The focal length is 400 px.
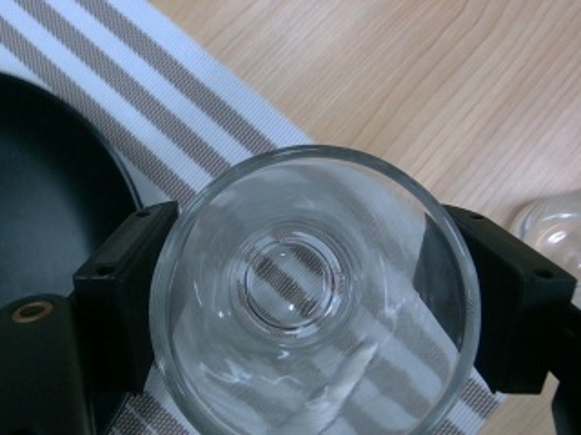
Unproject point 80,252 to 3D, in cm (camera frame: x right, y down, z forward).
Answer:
(-10.5, 1.8, 19.0)

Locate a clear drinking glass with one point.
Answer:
[309, 225]

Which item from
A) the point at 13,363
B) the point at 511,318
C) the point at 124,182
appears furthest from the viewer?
the point at 124,182

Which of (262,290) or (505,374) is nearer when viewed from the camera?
(505,374)

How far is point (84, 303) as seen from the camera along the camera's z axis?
7.0cm

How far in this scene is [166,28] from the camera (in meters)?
0.210

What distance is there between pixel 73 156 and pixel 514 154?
0.221 metres

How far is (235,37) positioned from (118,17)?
0.216ft

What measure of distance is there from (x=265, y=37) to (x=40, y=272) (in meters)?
0.170

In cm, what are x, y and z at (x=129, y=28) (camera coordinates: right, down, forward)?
(-8.8, -10.4, 21.0)

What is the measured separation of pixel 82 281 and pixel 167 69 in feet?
0.556

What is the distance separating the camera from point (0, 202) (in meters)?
0.193

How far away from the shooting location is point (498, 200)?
0.205m

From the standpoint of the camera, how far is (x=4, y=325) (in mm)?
62

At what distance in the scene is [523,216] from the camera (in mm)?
203

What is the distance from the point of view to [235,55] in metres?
0.210

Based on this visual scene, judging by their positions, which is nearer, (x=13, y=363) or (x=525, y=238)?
(x=13, y=363)

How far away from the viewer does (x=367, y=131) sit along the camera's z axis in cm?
20.7
